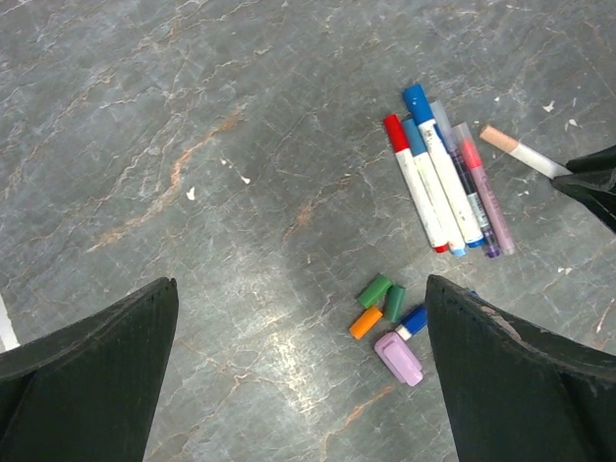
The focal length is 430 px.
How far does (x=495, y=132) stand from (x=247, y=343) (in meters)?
0.28

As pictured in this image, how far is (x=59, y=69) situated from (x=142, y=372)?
0.33 meters

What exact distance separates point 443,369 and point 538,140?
12.18 inches

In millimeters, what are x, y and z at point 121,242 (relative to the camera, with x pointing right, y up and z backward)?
(-158, -9, -356)

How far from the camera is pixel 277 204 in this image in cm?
35.9

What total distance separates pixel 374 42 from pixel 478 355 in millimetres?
316

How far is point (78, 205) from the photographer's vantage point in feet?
1.16

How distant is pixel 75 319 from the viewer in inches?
14.11

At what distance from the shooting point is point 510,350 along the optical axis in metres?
0.09

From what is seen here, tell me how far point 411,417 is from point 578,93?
31.6 centimetres

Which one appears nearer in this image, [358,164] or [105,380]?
[105,380]

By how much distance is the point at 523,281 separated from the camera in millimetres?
370

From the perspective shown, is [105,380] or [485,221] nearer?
[105,380]

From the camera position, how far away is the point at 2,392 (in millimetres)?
62

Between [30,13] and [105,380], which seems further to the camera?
[30,13]

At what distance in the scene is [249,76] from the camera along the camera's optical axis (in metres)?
0.35

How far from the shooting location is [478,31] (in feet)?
1.18

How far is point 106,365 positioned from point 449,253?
32.0 cm

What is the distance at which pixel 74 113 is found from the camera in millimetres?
350

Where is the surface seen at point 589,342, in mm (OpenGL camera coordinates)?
(251, -99, -376)

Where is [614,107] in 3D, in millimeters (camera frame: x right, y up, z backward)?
(265, 107, -366)
